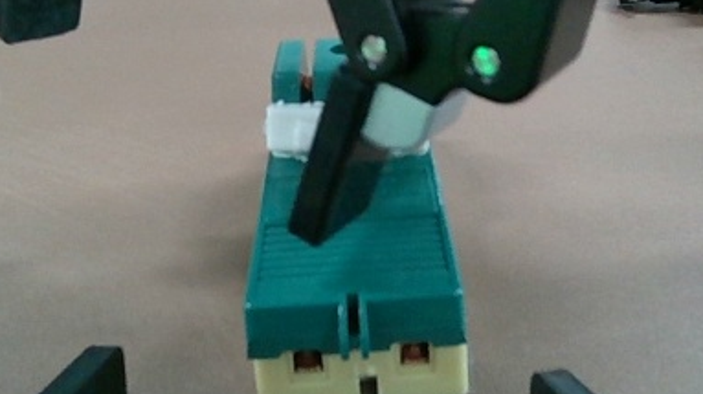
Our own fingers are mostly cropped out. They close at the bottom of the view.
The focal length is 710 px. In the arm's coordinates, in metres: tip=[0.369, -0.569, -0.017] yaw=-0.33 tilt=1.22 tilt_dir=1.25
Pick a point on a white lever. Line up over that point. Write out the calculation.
White lever: at (294, 129)
Going straight down, the gripper lands at: (335, 386)
Offset right in the image ≈ -0.007 m
Offset up in the image ≈ 0.024 m
Image right, in the arm's axes = (cos(yaw), sin(yaw)) = (cos(-0.33), sin(-0.33)) = (0.946, -0.324)
Image up, in the arm's axes = (-sin(yaw), cos(yaw)) = (0.324, 0.946)
Move = offset right * image right + offset up * image up = -0.007 * (0.946, -0.324) + 0.024 * (0.324, 0.946) = (0.001, 0.025) m
New position = tip + move = (0.369, -0.569) + (0.001, 0.025) = (0.370, -0.544) m
Distance to move = sqrt(0.001^2 + 0.025^2) = 0.025 m
Lined up already (within 0.02 m)? 0.025 >= 0.02, so no
